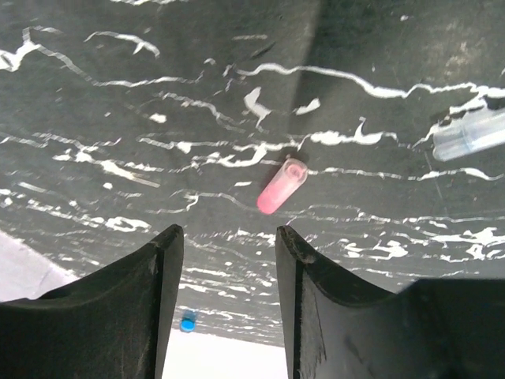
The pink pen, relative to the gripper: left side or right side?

right

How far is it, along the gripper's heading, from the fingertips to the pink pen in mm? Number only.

27

